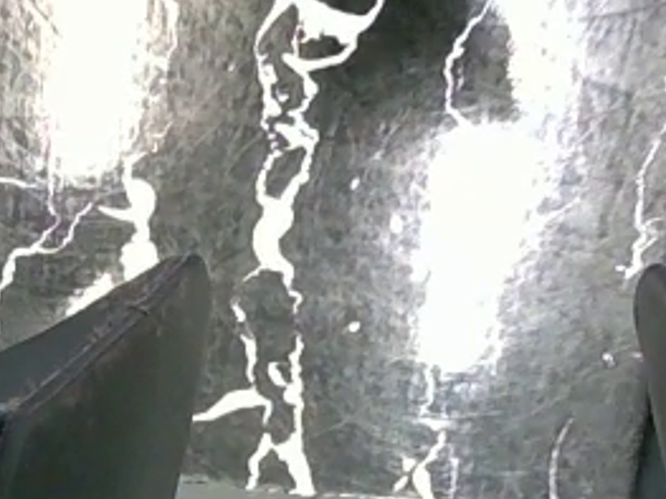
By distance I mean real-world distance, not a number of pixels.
The segment joining the spot at pixel (348, 416) and the spot at pixel (120, 330) has a length of 6.3 inches.
The segment joining the spot at pixel (105, 393) and the spot at pixel (300, 231) has a length of 5.5 inches.
The segment joining the spot at pixel (459, 282) and the spot at pixel (236, 21) has a length of 3.4 inches.
Looking through the camera, the spot at pixel (348, 416) is about 10.6 inches away.
The spot at pixel (120, 330) appears at a camera distance of 4.6 inches.
By my estimate, the spot at pixel (105, 393) is 4.4 inches from the camera.
